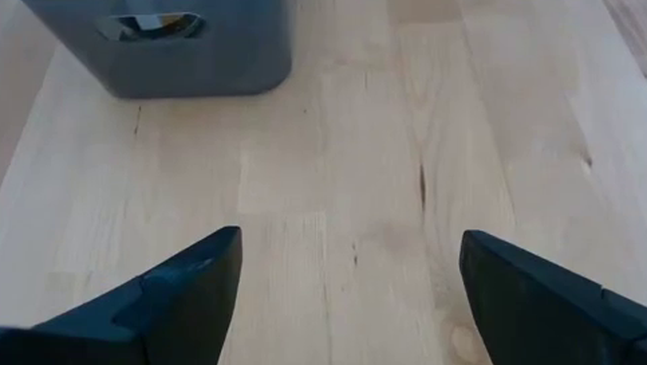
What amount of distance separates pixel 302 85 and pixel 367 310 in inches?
5.45

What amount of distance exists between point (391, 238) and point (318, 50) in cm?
13.4

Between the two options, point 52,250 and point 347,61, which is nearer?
point 52,250

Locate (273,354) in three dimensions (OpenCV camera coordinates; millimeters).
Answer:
(-22, 75, 189)

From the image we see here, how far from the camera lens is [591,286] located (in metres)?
0.077

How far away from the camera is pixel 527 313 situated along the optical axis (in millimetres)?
80

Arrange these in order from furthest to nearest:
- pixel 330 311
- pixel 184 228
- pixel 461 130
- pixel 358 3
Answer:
pixel 358 3
pixel 461 130
pixel 184 228
pixel 330 311

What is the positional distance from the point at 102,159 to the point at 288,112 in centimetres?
11.0

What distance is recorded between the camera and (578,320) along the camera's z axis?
6.8 cm

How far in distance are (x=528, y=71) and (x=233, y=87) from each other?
175 millimetres

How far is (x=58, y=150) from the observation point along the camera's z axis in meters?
0.247

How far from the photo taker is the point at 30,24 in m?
0.305

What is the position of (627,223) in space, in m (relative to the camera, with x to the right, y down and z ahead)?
(0.145, 0.019, 0.213)

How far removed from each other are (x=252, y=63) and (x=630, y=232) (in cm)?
20.6

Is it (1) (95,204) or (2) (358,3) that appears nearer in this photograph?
(1) (95,204)

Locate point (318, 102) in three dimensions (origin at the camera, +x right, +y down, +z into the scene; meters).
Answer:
(-0.003, -0.047, 0.256)

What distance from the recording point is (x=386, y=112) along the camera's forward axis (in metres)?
0.250

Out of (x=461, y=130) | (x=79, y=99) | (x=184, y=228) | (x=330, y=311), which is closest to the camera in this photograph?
(x=330, y=311)

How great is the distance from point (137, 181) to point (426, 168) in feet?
0.515

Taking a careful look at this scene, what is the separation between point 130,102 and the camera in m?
0.263

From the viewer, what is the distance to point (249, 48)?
0.224 m

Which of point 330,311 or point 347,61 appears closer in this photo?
point 330,311

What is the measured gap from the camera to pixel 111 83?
9.70 inches
